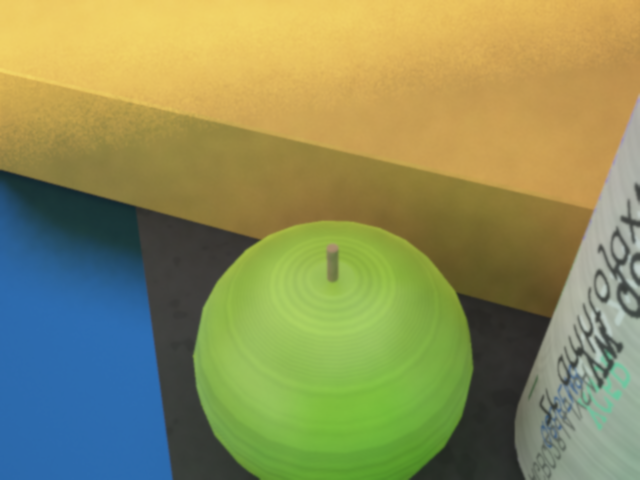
depth at the spot at pixel <378, 446>: 15.4 centimeters
estimated depth of the spot at pixel <275, 46>: 24.1 centimeters
estimated depth of the spot at pixel <271, 458>: 15.8 centimeters
